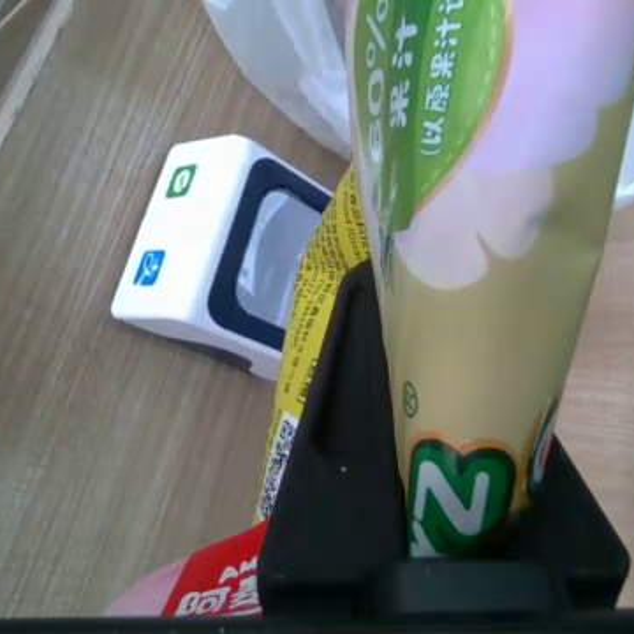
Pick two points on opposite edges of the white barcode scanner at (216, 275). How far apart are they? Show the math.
True span ≈ 9.8 cm
Edges: (191, 344), (263, 149)
Span in the image = √((263 - 191)² + (344 - 149)²) = 208 px
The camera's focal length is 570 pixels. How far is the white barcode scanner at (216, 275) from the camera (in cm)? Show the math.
Depth = focal length · true span / span in the image = 570 · 9.8 / 208 = 26.9 cm
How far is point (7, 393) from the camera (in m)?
0.24
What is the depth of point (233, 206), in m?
0.26
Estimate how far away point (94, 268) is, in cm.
26.9
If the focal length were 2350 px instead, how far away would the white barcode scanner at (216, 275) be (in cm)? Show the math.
Depth = focal length · true span / span in the image = 2350 · 9.8 / 208 = 110.7 cm
